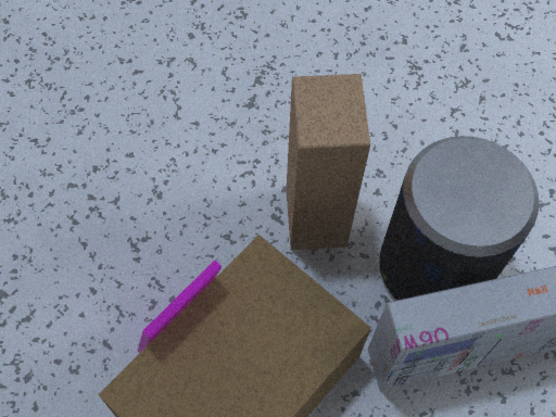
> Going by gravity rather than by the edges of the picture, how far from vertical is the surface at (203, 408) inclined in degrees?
90 deg.
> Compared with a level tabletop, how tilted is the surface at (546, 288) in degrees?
0 deg.
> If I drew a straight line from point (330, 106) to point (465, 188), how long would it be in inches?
3in.
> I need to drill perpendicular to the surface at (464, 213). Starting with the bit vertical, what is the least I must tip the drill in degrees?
0 deg.
